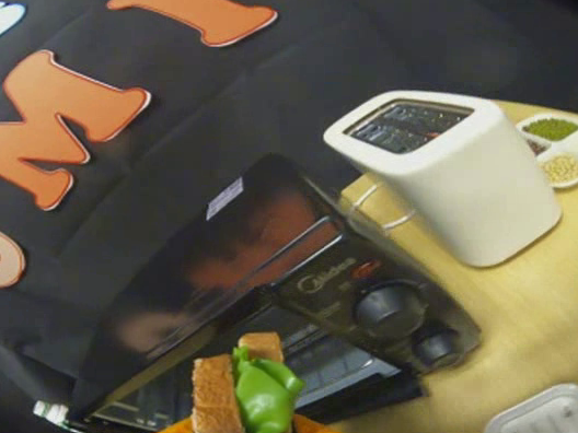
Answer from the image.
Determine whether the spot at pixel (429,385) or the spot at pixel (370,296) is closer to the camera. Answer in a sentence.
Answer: When the spot at pixel (429,385) and the spot at pixel (370,296) are compared by distance to the camera, the closer is the spot at pixel (370,296).
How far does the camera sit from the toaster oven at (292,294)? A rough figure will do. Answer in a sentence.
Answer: The camera is separated from the toaster oven at (292,294) by 7 inches.
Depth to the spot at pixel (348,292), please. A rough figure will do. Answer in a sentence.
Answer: Along the camera's viewing axis, the spot at pixel (348,292) is 7 inches out.
